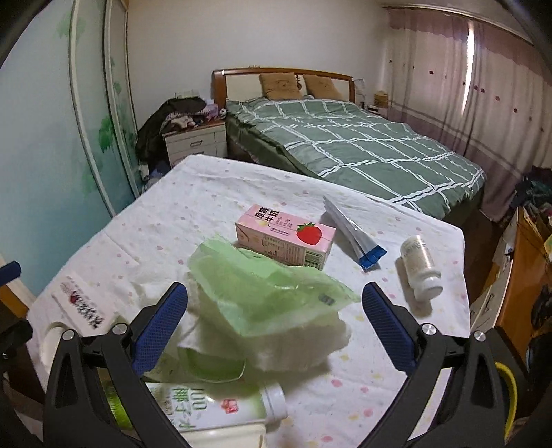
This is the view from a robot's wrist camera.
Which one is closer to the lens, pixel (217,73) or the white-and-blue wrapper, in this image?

white-and-blue wrapper

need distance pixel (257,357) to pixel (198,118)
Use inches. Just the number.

79.4

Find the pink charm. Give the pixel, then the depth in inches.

Not in frame

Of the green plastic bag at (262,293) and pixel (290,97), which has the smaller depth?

green plastic bag at (262,293)

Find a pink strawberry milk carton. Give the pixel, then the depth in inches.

(286,238), 9.8 inches

